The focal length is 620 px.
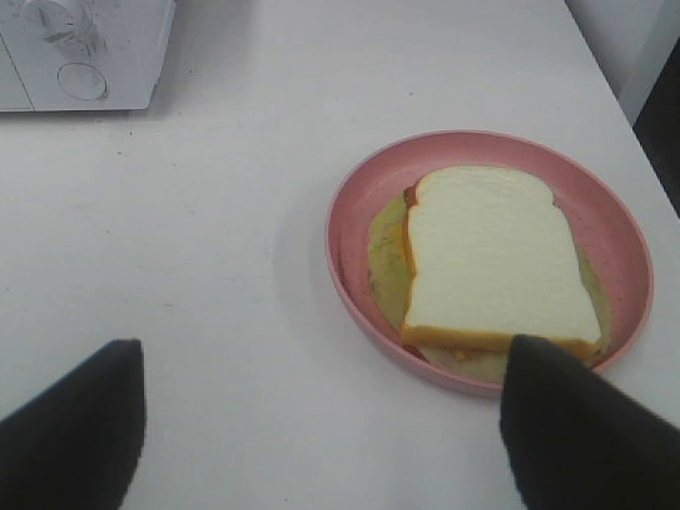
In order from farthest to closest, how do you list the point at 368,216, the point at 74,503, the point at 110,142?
the point at 110,142
the point at 368,216
the point at 74,503

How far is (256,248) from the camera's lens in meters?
0.438

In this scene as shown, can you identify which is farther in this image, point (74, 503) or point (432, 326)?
point (432, 326)

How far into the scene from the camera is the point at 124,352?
0.107m

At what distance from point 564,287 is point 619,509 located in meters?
0.297

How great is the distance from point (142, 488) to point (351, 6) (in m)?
0.489

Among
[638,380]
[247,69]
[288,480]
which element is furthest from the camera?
[247,69]

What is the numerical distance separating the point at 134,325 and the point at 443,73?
34.9 centimetres

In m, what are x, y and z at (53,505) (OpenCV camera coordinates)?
(-0.037, 0.032, 0.082)

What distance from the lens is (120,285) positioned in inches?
16.47

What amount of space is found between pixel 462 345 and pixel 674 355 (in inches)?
5.46

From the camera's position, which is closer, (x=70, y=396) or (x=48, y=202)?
(x=70, y=396)

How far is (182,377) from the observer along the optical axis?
378mm

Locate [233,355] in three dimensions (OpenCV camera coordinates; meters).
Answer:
(-0.065, 0.061, 0.387)

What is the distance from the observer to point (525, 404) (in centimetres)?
11.3

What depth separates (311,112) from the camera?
1.734ft

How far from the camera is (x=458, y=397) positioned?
1.221 feet

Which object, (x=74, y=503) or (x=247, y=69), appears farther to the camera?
(x=247, y=69)

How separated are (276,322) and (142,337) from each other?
0.084m

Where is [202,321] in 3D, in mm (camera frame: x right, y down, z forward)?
(-88, 42, 402)

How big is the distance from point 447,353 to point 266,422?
0.111 metres

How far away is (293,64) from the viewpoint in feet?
1.869

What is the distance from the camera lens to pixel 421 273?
0.368m
